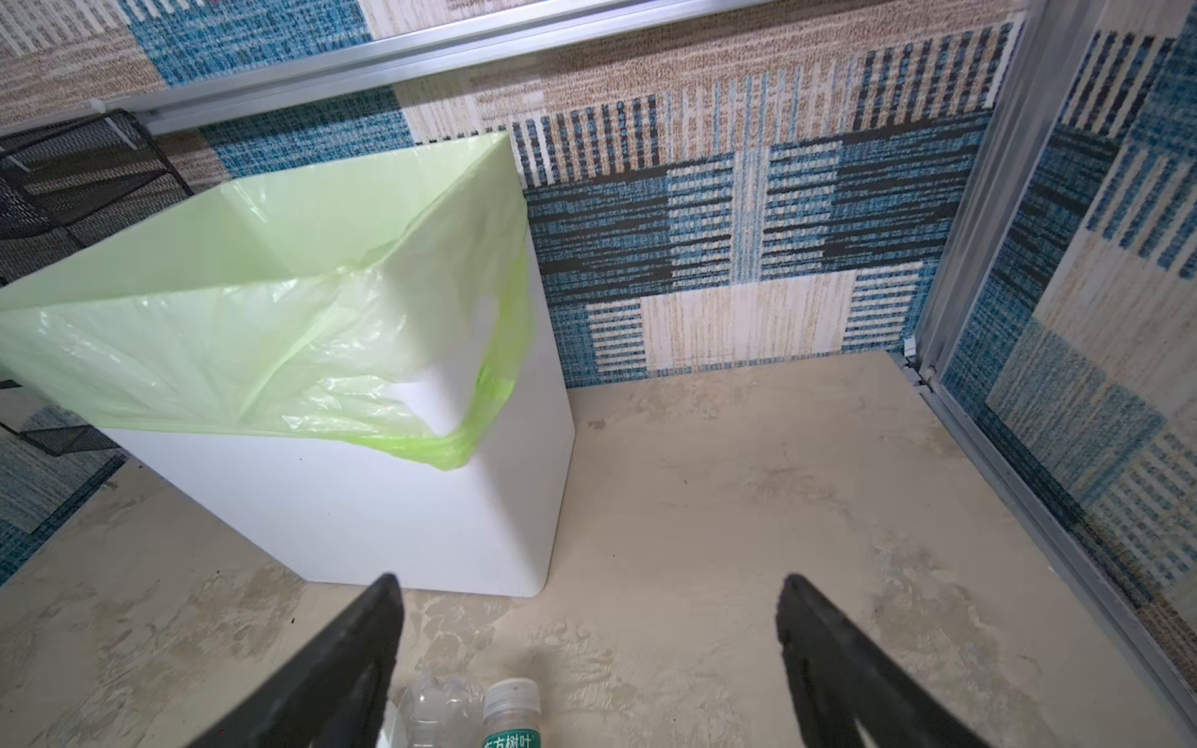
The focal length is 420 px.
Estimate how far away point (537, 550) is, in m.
0.37
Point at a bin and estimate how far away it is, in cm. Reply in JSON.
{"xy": [301, 338], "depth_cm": 20.2}
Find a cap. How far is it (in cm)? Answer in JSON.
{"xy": [517, 692], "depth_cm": 30.1}
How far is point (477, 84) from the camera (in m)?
0.40
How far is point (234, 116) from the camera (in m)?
0.38
